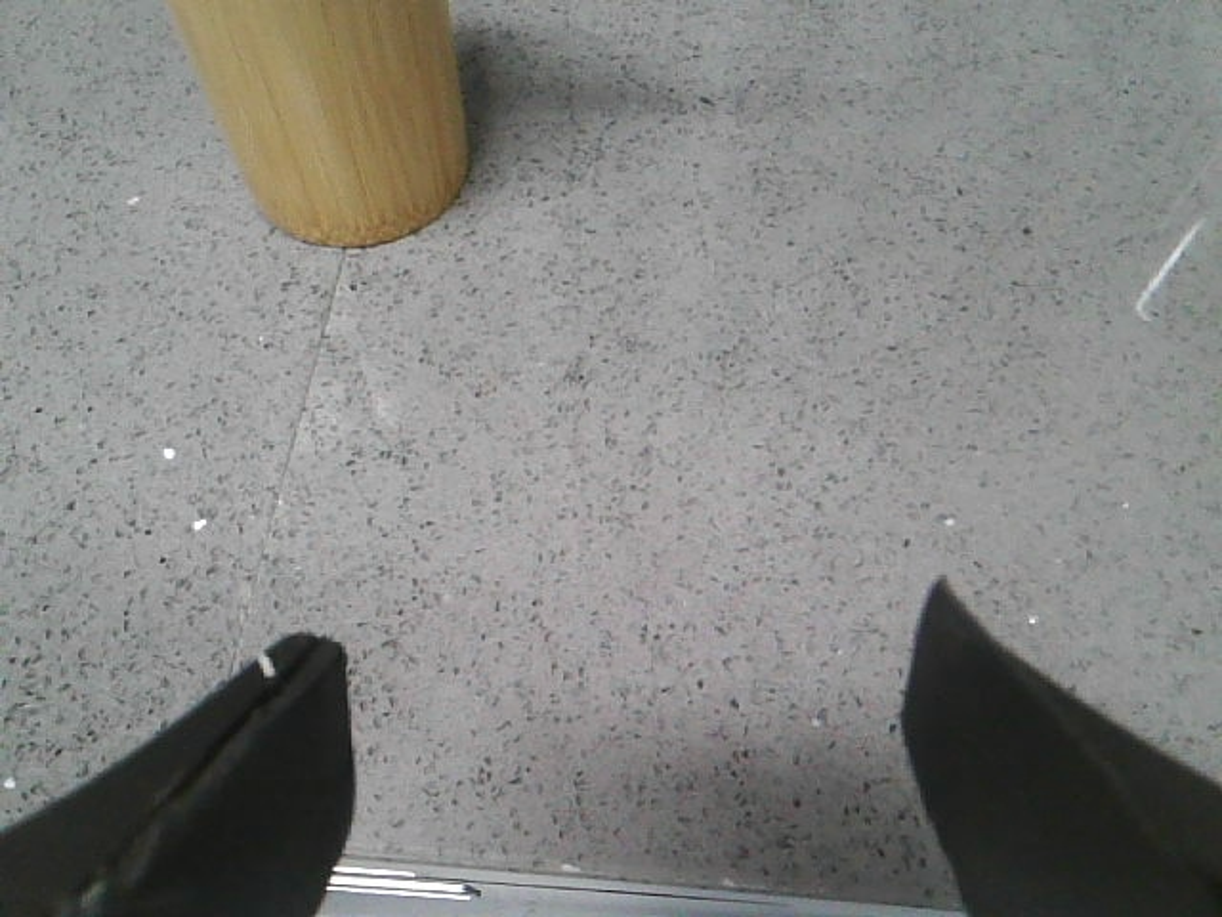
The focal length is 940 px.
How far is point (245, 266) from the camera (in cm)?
32.5
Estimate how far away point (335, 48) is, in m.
0.26
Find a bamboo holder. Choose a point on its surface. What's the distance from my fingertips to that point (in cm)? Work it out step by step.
Where the fingertips would meet: at (629, 694), depth ≈ 11.7 cm
Bamboo holder: at (333, 94), depth ≈ 27.3 cm
Ahead = object depth - fingertip depth = 27.3 - 11.7 = 15.6 cm
Right of the fingertips ≈ -8.1 cm
Down from the fingertips ≈ -13.0 cm
Total distance = √(ahead² + right² + down²) = √(15.6² + (-8.1)² + (-13.0)²) = 21.9 cm
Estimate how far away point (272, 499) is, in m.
0.28
